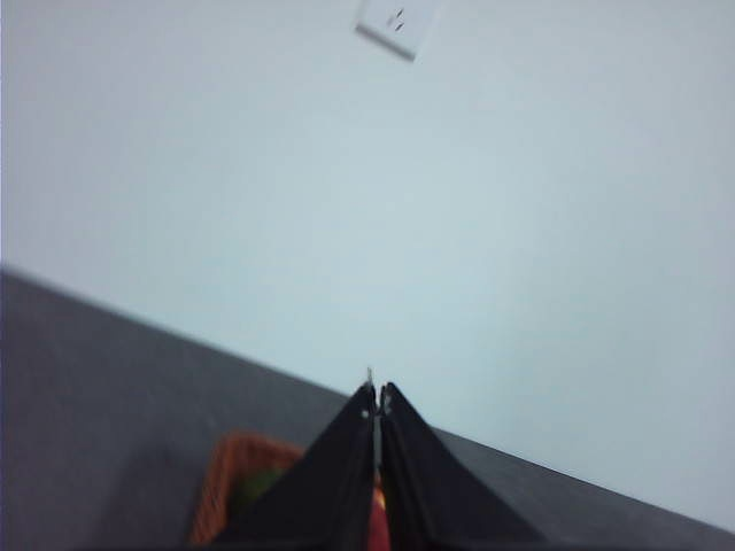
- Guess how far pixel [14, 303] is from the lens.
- 59.9cm
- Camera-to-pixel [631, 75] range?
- 78.0cm
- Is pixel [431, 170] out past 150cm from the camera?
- no
